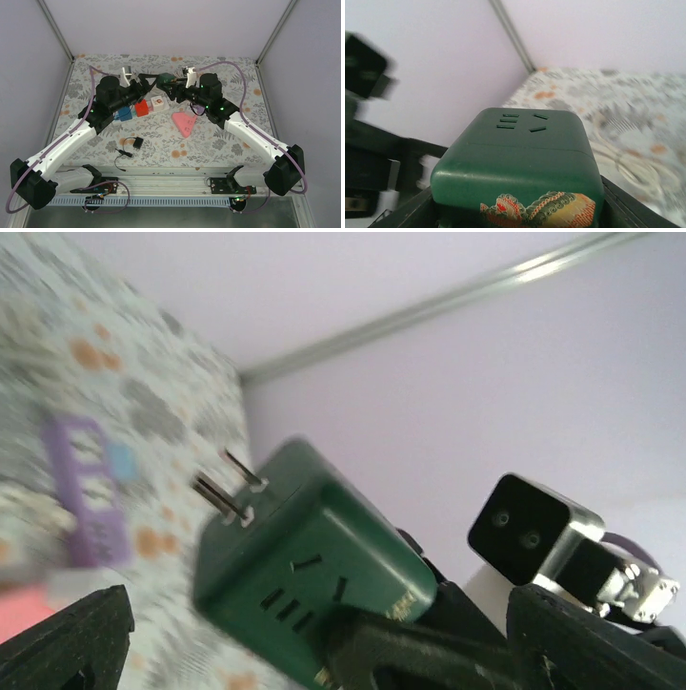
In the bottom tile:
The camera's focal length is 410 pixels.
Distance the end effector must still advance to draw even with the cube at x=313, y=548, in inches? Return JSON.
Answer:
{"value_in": 0.8}
